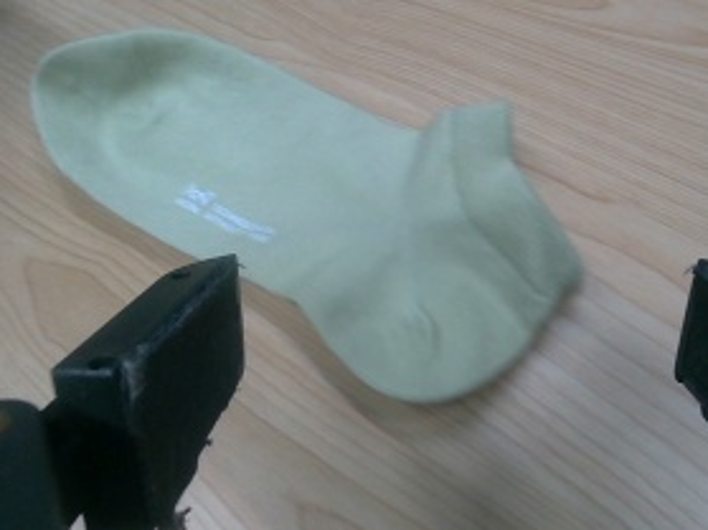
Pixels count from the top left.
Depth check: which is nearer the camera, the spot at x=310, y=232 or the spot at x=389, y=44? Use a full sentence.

Weighing the spot at x=310, y=232 against the spot at x=389, y=44 for camera distance, the nearer is the spot at x=310, y=232.

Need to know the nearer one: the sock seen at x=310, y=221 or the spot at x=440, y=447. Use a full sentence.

Weighing the sock seen at x=310, y=221 against the spot at x=440, y=447 for camera distance, the nearer is the spot at x=440, y=447.

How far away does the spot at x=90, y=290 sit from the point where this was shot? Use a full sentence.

The estimated depth of the spot at x=90, y=290 from the camera is 18.6 centimetres.

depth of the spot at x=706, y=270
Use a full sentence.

The camera's distance to the spot at x=706, y=270 comes out to 8.4 centimetres.

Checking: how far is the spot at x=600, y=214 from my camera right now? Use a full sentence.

The spot at x=600, y=214 has a depth from the camera of 17.0 centimetres.

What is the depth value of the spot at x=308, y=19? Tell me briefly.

The camera depth at the spot at x=308, y=19 is 24.5 centimetres.

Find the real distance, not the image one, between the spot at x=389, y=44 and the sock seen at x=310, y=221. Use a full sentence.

The estimated distance from the sock seen at x=310, y=221 to the spot at x=389, y=44 is 9.4 centimetres.

